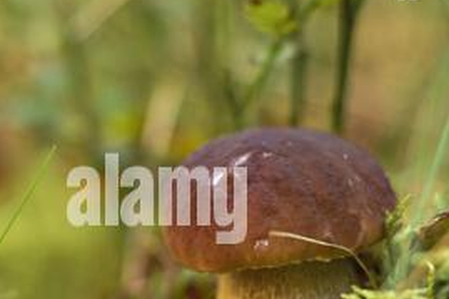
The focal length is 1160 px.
What would you say the width of the small green leaf seen at (271, 17) is?
Answer:
0.5 inches
What's the overall length of the small green leaf seen at (271, 17)?
Answer:
0.8 inches
So how far away from us is the small green leaf seen at (271, 17) in this picture?
Answer:
17.7 inches
Range to the mushroom seen at (274, 259)?
Answer:
15.0 inches
